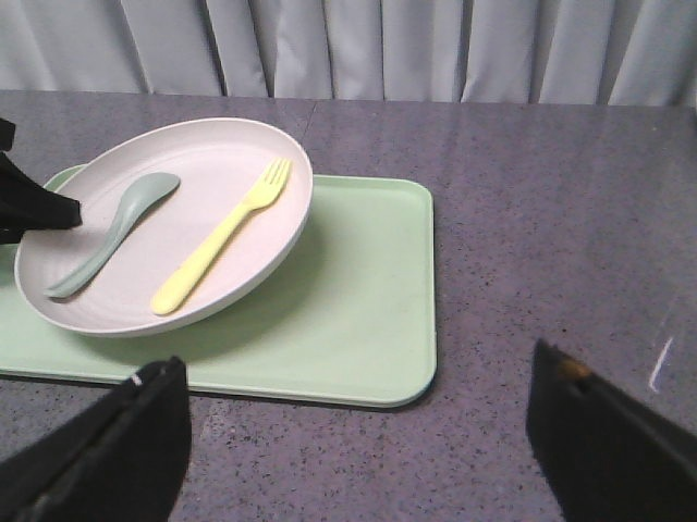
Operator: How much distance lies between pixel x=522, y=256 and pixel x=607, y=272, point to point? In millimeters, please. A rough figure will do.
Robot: 66
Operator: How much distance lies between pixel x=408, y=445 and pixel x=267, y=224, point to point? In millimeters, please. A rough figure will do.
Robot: 203
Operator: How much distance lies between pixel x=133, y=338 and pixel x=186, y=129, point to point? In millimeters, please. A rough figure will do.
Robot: 208
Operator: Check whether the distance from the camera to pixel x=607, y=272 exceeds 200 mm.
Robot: Yes.
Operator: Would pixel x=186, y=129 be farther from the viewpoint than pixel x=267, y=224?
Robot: Yes.
